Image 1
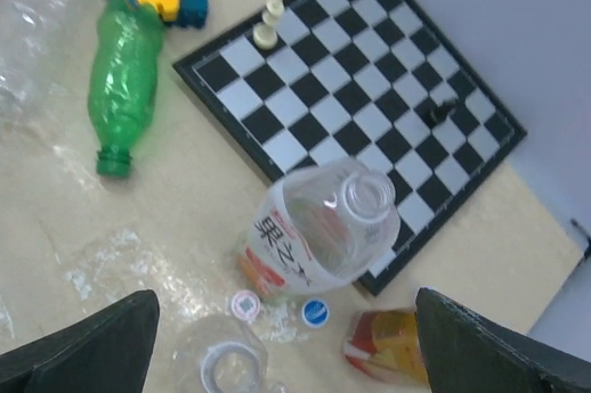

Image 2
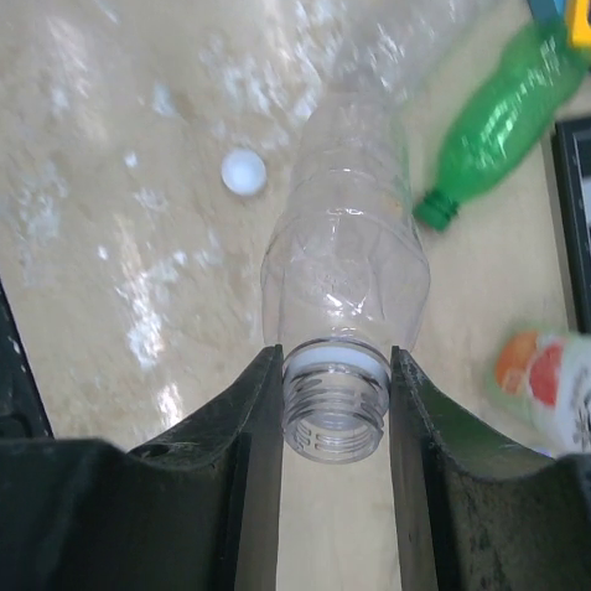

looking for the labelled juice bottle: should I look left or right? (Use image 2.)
Right
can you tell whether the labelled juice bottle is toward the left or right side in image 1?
Left
